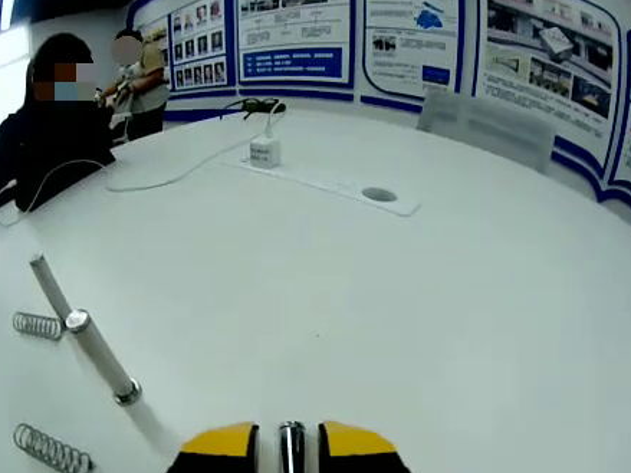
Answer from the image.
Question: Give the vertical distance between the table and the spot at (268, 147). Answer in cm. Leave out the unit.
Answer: 4

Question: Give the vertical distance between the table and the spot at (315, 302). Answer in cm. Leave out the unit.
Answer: 0

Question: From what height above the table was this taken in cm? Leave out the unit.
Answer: 13

